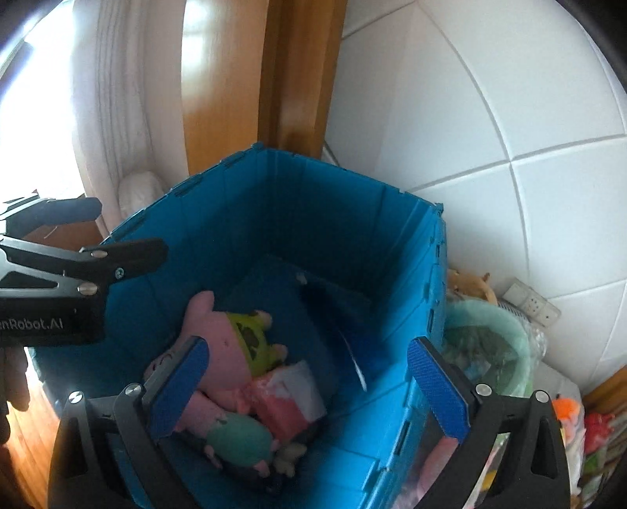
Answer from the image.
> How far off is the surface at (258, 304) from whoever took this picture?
54.3cm
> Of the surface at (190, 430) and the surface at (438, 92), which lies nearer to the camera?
The surface at (190, 430)
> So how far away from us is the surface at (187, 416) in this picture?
27.7cm
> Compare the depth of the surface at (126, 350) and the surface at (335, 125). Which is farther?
The surface at (335, 125)
